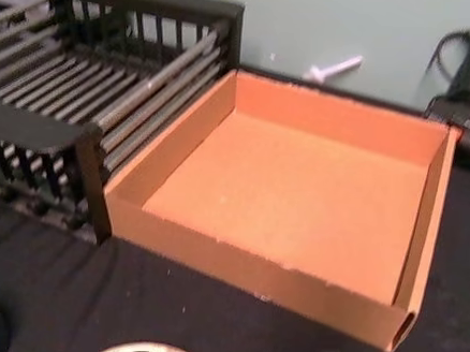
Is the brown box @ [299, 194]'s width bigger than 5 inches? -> yep
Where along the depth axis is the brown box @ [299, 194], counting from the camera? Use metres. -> 0.336 metres
